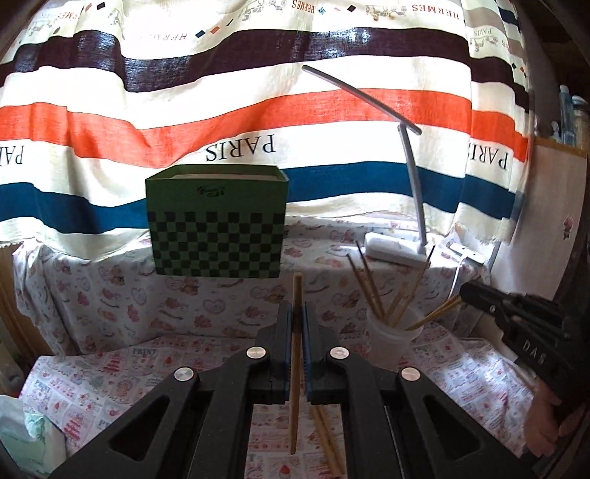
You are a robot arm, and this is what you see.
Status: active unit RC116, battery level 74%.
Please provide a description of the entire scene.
A black gripper holds a wooden stick upright above a surface covered with printed fabric, on which stand a green checkered box, a desk lamp and a translucent cup containing more sticks. A striped cloth bearing upside-down lettering hangs across the background. A second black device and part of a hand are visible at the right.
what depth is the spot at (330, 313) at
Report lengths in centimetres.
38.0 cm.
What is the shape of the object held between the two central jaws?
It is long, thin and straight, like a rod.
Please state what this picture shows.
The picture shows a black gripper holding a thin wooden stick in front of a cloth-covered surface with a green box and a cup of sticks on it.
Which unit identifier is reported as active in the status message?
Unit RC116.
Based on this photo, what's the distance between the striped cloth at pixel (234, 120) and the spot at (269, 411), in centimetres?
42.3 cm.
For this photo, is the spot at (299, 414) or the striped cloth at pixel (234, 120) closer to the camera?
The spot at (299, 414).
